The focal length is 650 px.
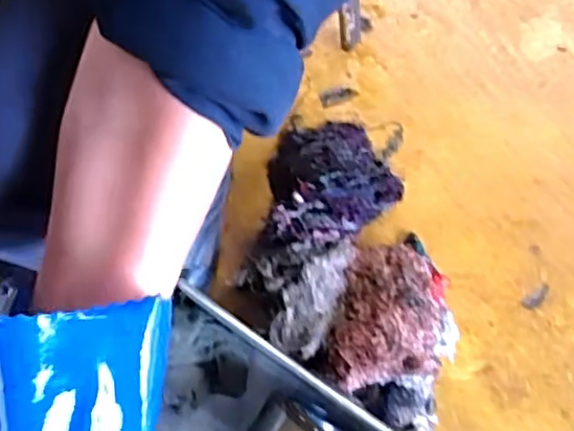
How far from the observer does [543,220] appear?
815mm

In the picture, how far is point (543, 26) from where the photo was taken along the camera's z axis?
89.7cm

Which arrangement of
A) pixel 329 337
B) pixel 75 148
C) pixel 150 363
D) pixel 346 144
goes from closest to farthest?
1. pixel 150 363
2. pixel 75 148
3. pixel 329 337
4. pixel 346 144

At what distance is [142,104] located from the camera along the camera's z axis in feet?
1.003

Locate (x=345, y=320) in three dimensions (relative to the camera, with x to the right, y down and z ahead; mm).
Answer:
(65, 117, 734)

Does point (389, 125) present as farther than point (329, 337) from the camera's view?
Yes

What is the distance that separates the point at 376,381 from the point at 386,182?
0.239m

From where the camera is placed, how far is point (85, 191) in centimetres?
30.8

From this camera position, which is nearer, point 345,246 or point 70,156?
point 70,156

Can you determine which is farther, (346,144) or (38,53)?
(346,144)

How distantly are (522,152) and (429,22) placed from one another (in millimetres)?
213

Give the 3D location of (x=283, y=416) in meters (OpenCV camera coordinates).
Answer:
(-0.003, 0.159, 0.517)

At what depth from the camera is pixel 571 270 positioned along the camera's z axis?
804mm

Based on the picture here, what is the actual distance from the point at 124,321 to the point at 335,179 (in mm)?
517

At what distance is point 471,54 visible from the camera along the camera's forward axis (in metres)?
0.878

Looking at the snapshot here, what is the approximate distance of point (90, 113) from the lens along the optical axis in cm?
31.5

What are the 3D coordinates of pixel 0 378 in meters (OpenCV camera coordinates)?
(-0.117, 0.066, 0.263)

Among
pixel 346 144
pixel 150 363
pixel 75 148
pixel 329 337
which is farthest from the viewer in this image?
pixel 346 144

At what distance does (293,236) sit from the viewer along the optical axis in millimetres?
749

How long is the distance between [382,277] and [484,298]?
0.134 metres

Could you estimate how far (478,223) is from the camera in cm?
81.3

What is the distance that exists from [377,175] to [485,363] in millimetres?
254

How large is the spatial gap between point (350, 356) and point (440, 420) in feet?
0.500
